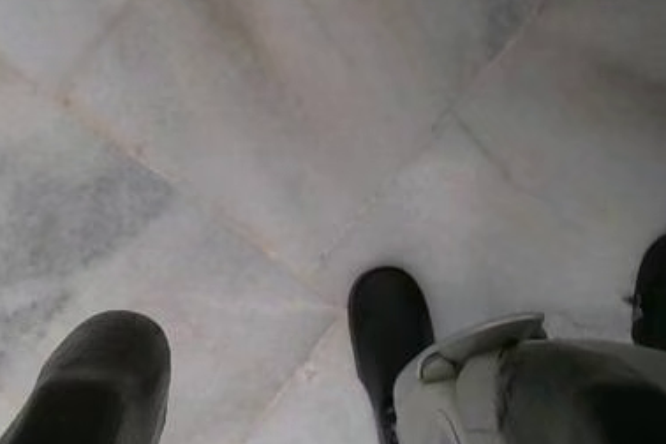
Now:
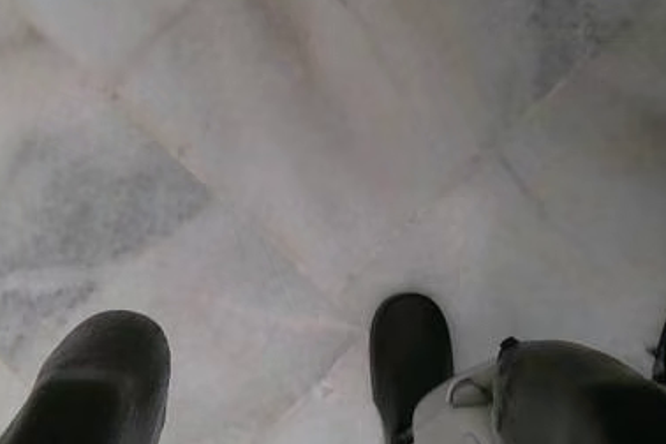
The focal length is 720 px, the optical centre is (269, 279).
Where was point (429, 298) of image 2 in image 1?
[402, 270]
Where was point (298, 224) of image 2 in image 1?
[264, 211]
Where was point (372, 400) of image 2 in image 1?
[357, 377]
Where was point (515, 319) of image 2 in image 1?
[490, 284]
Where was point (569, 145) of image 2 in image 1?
[526, 102]
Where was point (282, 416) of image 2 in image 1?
[270, 404]
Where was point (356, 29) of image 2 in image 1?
[301, 8]
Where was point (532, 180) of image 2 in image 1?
[493, 142]
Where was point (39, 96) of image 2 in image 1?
out of view
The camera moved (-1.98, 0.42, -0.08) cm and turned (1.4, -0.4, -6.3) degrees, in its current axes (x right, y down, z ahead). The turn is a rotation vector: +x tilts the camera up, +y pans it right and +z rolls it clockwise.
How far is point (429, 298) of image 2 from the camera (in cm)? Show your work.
Match in image 1: (402, 270)
Lens distortion: small
With the camera's turn undone = (402, 270) rotated by (-1.4, 0.4, 6.3) degrees = (406, 303)
Parallax in x = 406 - 429 = -23 px
Pixels from centre = 406 - 269 = 137 px
Depth = (focal length · move right - pixels from centre · move ahead) / parallax = (720 · (-1.98) - 137 · (-0.08)) / (-23) = (-1425.6 - (-10.96)) / (-23) = -1414.64 / (-23) = 61.5 cm
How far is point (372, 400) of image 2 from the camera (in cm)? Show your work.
Match in image 1: (357, 377)
Lens distortion: small
With the camera's turn undone = (357, 377) rotated by (-1.4, 0.4, 6.3) degrees = (350, 404)
Parallax in x = 350 - 372 = -22 px
Pixels from centre = 350 - 269 = 81 px
Depth = (focal length · move right - pixels from centre · move ahead) / parallax = (720 · (-1.98) - 81 · (-0.08)) / (-22) = (-1425.6 - (-6.48)) / (-22) = -1419.12 / (-22) = 64.5 cm
